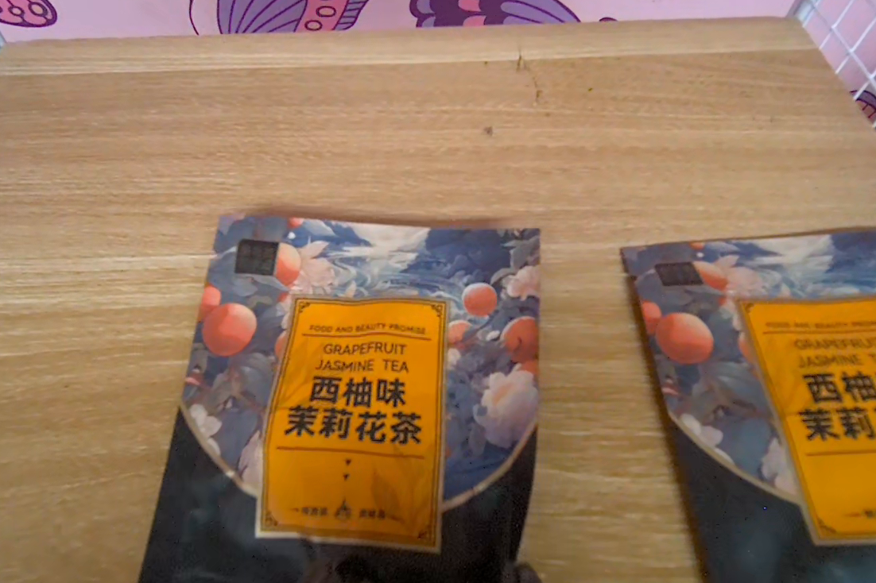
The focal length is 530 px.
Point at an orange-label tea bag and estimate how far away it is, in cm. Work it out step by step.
Position in the image: (350, 484)
Opposite edges: (347, 542), (363, 300)
Span in pixels = √((363 - 347)² + (542 - 300)²) = 243 px
Actual span ≈ 4.9 cm
Depth = focal length · actual span / span in pixels = 530 · 4.9 / 243 = 10.7 cm
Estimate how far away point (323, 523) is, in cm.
10.1
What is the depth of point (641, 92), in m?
0.17
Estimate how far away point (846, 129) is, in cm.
16.2
